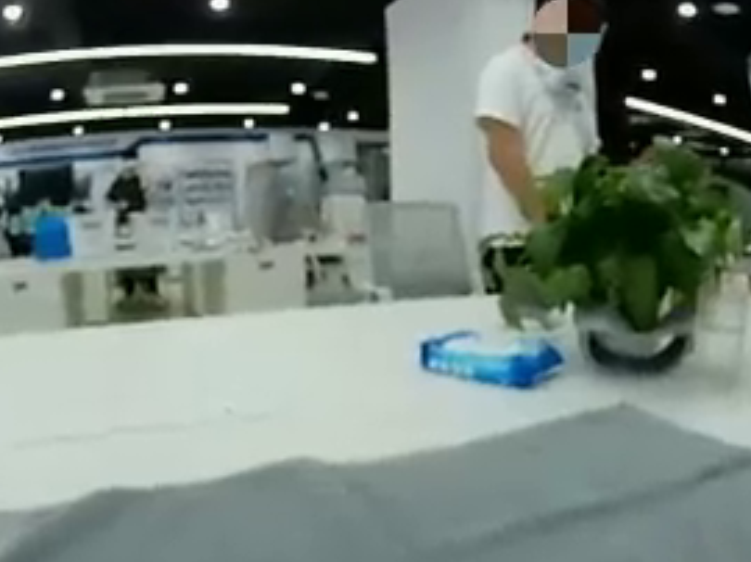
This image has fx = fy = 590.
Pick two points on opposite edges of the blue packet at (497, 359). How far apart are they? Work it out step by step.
Actual size: about 18.7 cm
Edge pixels: (420, 352), (561, 366)
Apparent size = sqrt((561 - 420)^2 + (366 - 352)^2) = 142 px
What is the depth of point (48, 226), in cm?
312.5
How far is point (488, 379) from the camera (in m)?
0.704
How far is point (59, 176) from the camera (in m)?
5.442
